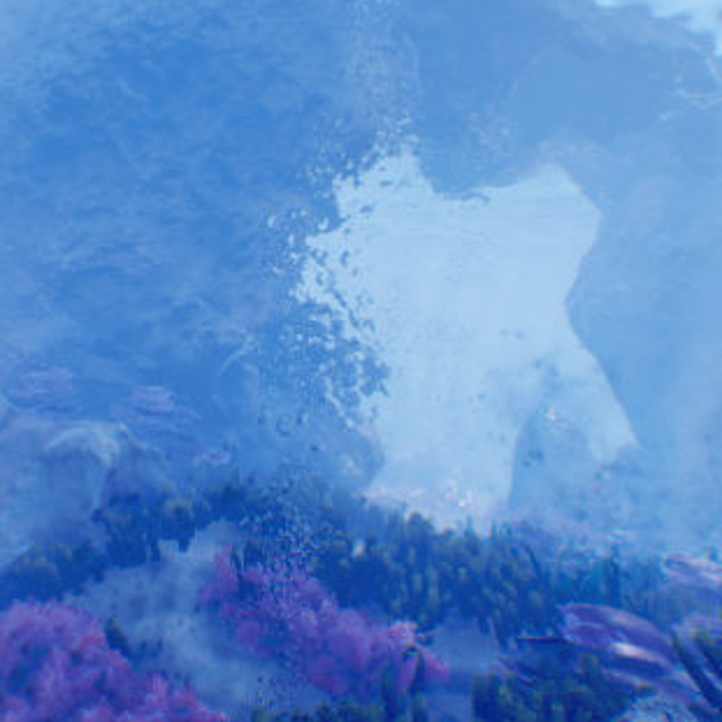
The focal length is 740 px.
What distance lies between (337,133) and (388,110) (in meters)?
1.22

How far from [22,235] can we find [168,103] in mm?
4247

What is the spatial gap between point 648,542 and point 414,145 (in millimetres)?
11453

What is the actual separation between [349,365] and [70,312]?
6.77 meters

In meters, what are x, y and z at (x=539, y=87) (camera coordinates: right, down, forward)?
(4.36, -7.04, 19.24)

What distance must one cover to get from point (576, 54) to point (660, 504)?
45.0 ft

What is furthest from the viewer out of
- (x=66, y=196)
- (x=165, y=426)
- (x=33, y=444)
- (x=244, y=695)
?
(x=66, y=196)

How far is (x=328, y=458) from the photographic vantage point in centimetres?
1681

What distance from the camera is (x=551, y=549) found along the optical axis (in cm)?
1250

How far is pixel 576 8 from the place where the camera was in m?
15.9

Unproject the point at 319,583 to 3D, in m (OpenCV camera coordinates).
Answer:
(-0.56, 2.41, 8.68)

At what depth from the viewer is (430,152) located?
66.6ft

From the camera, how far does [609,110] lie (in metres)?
19.1

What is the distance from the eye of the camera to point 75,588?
28.7ft

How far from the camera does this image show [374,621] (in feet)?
28.4

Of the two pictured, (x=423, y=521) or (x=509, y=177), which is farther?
(x=509, y=177)

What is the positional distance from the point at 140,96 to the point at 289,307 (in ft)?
18.2

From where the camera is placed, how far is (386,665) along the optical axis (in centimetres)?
820

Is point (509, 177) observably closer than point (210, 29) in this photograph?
No

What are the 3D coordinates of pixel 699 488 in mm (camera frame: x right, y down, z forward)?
(8825, 3209, 22958)

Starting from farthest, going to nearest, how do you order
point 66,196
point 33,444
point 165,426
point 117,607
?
point 66,196 → point 165,426 → point 33,444 → point 117,607

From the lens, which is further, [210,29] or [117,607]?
[210,29]

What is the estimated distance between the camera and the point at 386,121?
51.4ft
